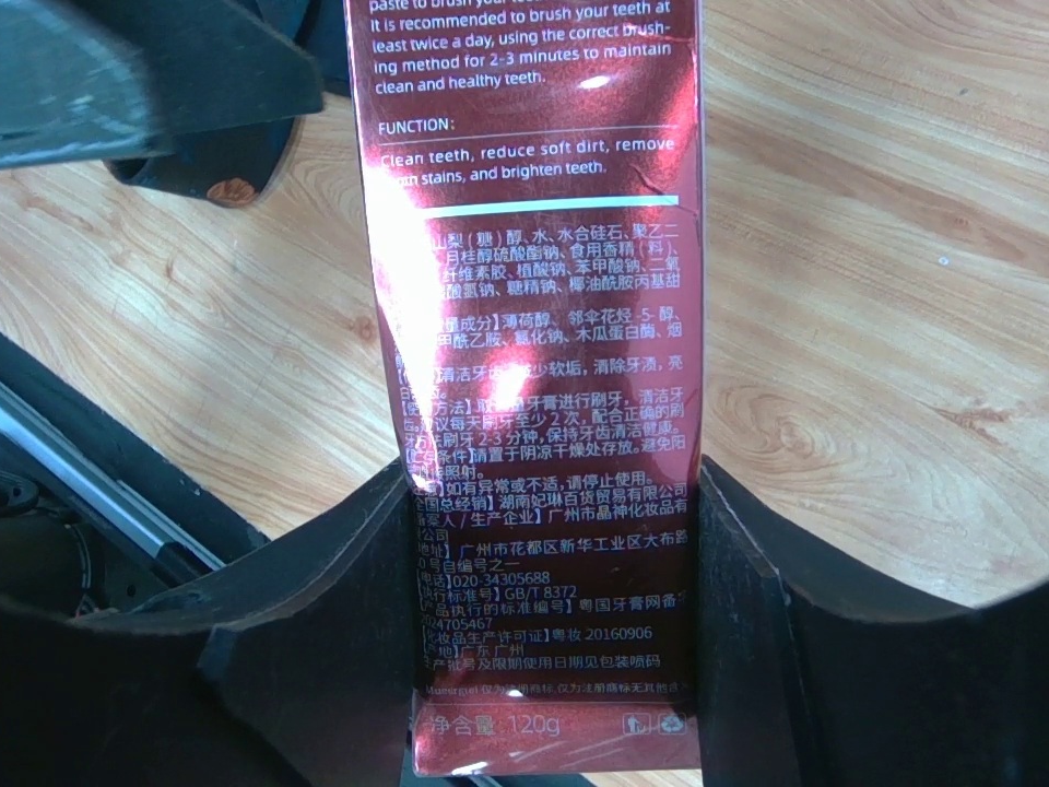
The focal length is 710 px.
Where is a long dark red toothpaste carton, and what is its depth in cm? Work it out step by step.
Position in the image: (530, 102)
Edge pixels: (389, 388), (701, 380)
Size in pixels = √((701 - 389)² + (388 - 380)²) = 312 px
Physical size ≈ 5.1 cm
Distance from the camera = focal length · physical size / size in pixels = 710 · 5.1 / 312 = 11.6 cm
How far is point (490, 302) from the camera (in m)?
0.114
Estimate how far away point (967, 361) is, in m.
0.258
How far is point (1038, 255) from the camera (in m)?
0.253
